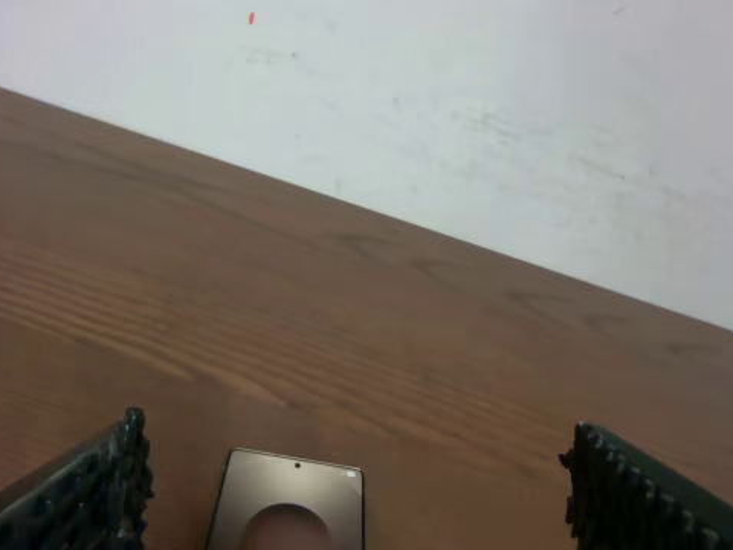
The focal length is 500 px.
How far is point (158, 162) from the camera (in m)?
0.541
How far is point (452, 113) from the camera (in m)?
0.556
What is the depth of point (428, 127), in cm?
56.5
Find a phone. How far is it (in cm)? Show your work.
Position in the image: (292, 498)
Endpoints: (219, 499), (362, 499)
Size in pixels = 362 − 219 = 143 px
Physical size ≈ 7.5 cm
Distance from the camera = focal length × physical size ÷ size in pixels = 500 × 7.5 ÷ 143 = 26.2 cm
